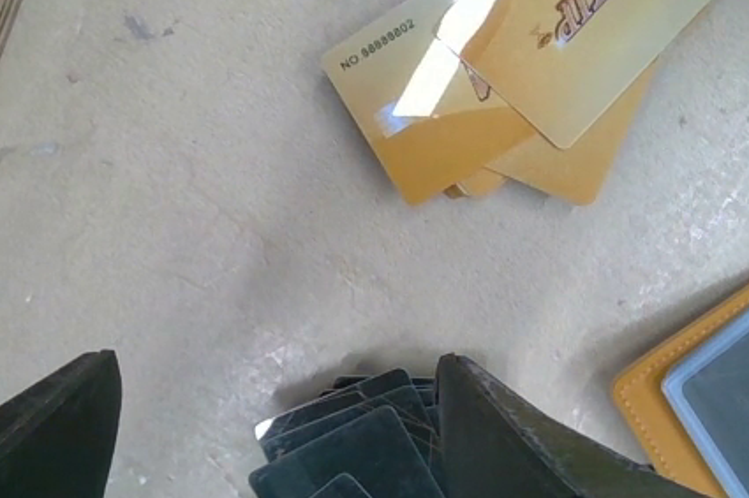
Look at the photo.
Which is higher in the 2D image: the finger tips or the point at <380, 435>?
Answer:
The finger tips
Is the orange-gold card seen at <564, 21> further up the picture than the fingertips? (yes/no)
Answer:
Yes
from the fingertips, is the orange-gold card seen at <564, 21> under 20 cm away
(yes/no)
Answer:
Yes
